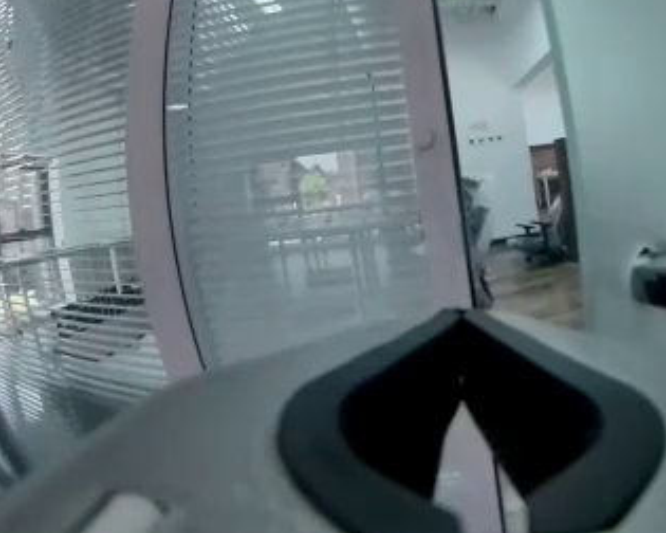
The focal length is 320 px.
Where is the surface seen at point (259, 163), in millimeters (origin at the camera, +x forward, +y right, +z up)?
(424, -103, 129)

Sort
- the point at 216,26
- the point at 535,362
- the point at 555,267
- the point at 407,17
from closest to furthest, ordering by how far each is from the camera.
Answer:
the point at 535,362
the point at 407,17
the point at 216,26
the point at 555,267

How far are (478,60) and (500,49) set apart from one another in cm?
31.5

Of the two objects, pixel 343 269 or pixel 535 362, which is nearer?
pixel 535 362

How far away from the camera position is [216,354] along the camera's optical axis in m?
0.523

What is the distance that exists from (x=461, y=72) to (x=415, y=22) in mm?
3523

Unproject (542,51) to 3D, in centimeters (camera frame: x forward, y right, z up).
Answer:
(190.3, 176.0, 181.2)

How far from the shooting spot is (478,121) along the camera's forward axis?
10.184 feet

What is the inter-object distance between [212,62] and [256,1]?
108 mm

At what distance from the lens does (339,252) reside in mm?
429

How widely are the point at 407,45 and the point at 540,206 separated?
367.8 centimetres

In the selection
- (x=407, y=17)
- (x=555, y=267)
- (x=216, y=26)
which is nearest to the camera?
(x=407, y=17)

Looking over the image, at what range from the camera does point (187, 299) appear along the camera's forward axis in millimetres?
496

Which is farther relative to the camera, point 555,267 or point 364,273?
point 555,267

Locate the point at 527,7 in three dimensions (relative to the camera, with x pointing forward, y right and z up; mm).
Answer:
(1858, 1676, 2326)

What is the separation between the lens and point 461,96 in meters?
3.060

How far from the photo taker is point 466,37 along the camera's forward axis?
111.34 inches

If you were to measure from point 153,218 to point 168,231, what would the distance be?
0.030 m

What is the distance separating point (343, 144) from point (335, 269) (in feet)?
0.532

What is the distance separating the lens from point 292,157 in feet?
1.343

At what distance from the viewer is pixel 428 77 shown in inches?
13.00

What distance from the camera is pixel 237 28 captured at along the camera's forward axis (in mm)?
380

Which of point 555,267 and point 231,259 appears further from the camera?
point 555,267
